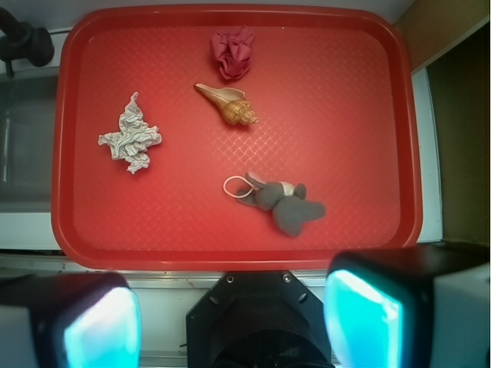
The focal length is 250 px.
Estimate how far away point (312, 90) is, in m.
0.280
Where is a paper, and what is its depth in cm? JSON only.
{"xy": [128, 143], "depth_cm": 24.6}
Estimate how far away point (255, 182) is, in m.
0.259
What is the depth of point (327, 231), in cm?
26.6
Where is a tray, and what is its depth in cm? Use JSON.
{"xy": [326, 84], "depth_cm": 28.0}
